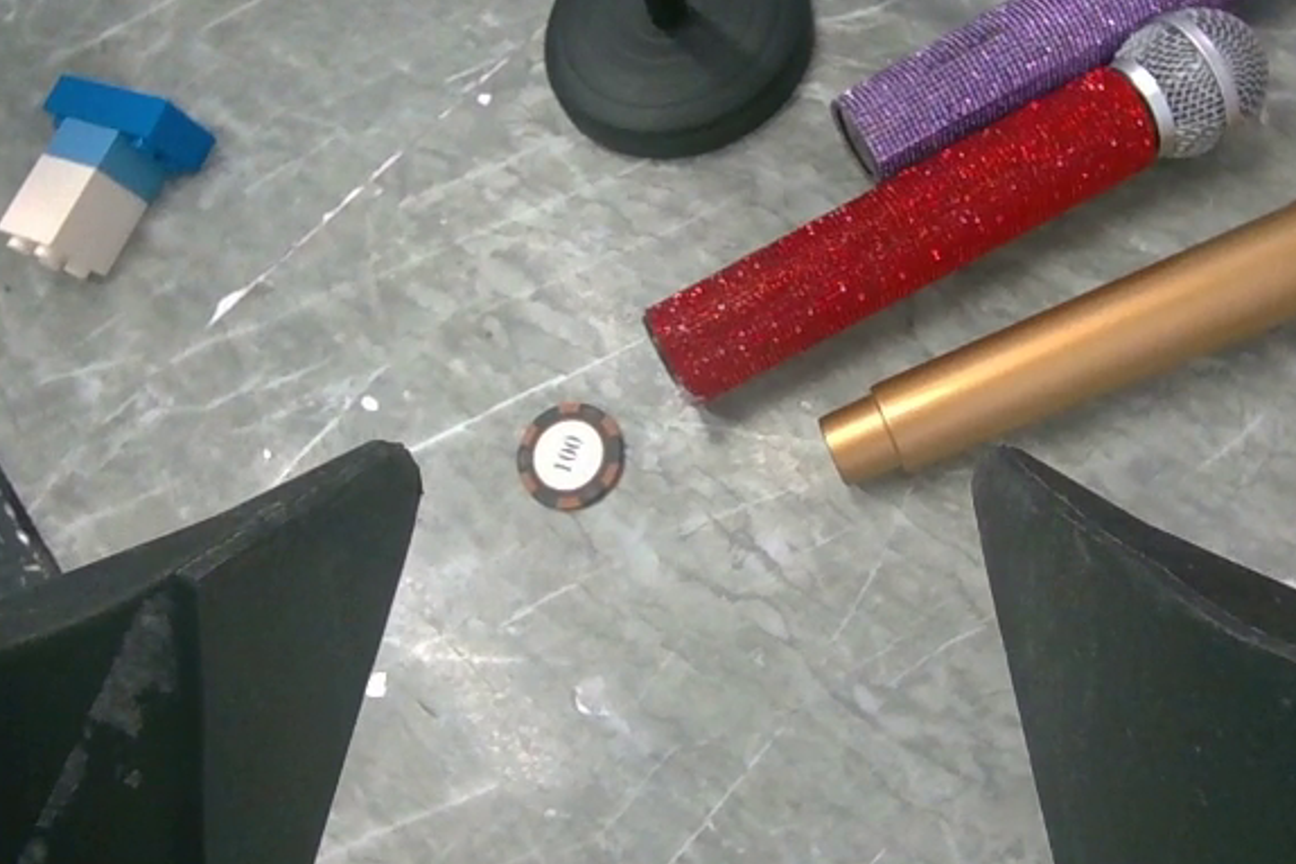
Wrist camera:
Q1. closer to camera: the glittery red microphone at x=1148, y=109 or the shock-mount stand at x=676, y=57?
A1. the glittery red microphone

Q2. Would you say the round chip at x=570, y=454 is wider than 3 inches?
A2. nope

